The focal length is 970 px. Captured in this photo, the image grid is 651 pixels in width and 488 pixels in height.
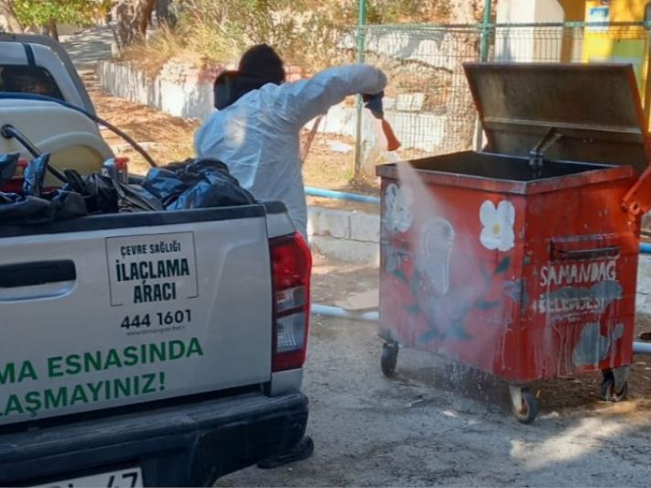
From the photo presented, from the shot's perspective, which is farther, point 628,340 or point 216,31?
point 216,31

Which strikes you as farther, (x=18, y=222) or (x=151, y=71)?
(x=151, y=71)

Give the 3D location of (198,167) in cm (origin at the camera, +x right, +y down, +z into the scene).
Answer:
(-52, -32, 397)

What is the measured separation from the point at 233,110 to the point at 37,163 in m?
2.34

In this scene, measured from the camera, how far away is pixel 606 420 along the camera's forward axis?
521cm

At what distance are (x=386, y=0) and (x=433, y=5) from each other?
741mm

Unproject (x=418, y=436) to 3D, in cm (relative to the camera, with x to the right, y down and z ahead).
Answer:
(48, 99, 498)

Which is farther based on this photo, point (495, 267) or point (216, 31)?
point (216, 31)

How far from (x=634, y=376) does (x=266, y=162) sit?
261cm

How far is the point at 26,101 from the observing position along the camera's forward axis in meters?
4.20

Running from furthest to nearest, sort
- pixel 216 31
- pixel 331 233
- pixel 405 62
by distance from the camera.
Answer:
1. pixel 216 31
2. pixel 405 62
3. pixel 331 233

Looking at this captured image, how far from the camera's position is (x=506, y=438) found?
4.97 meters

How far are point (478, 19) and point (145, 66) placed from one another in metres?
7.95

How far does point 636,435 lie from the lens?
5005 millimetres

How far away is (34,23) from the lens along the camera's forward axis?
1650cm

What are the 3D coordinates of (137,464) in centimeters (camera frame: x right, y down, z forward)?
(-57, 67, 296)

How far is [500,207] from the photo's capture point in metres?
4.94

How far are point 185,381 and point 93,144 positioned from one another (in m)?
1.52

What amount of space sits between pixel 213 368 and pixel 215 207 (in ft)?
1.75

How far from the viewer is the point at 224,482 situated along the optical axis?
439cm

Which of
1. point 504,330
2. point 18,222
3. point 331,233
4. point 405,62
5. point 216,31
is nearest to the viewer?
point 18,222

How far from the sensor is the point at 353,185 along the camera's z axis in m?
10.6

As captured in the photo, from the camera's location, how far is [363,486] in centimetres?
438
